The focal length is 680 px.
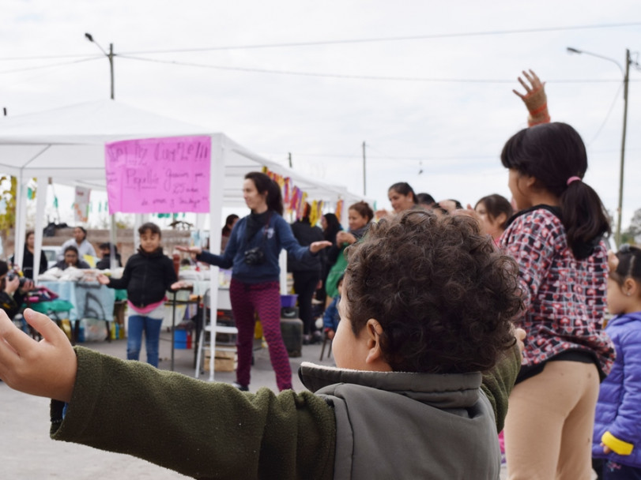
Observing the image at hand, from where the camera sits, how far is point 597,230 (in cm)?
212

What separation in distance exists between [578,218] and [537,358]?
47 cm

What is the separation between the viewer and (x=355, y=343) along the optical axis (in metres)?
1.28

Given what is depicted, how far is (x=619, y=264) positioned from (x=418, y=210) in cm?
242

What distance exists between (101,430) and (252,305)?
485cm

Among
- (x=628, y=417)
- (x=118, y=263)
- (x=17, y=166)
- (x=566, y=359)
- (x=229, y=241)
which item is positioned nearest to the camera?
(x=566, y=359)

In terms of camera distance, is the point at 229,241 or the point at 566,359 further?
the point at 229,241

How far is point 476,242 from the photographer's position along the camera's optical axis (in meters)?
1.23

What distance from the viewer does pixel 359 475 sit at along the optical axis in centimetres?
109

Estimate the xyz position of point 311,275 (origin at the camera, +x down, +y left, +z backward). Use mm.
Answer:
(520, 136, -9799)

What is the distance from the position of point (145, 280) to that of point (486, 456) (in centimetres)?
576

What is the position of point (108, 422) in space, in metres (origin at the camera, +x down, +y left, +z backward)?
(0.26, 0.30, -0.96)

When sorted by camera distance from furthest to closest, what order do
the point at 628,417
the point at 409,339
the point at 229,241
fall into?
the point at 229,241
the point at 628,417
the point at 409,339

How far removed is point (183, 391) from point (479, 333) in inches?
20.7

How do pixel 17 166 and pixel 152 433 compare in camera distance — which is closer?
pixel 152 433

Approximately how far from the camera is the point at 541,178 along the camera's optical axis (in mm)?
2273

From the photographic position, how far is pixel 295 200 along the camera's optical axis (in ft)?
36.1

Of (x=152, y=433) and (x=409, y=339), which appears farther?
(x=409, y=339)

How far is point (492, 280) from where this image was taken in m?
1.22

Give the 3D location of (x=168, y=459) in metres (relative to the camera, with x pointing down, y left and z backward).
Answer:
(0.33, 0.23, -1.01)

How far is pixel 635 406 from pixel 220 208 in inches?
175

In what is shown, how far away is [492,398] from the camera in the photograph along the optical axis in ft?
5.03

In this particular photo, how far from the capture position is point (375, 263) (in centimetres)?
123
